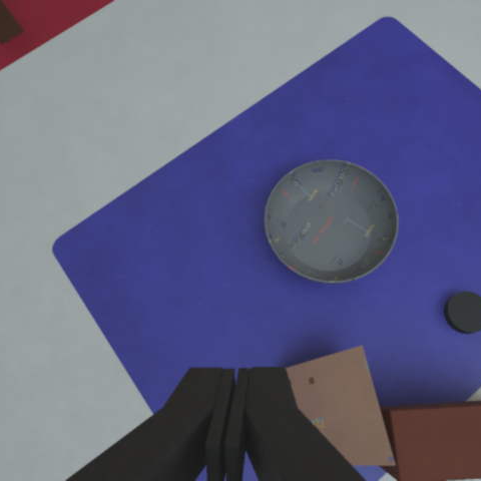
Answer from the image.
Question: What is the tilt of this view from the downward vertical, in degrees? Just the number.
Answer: 20

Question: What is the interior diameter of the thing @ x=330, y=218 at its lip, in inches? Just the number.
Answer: 5

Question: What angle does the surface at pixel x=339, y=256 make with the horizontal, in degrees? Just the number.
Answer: 0

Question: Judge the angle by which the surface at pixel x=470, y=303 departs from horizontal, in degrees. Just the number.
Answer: 0

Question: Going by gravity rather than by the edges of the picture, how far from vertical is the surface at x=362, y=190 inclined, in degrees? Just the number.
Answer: 41

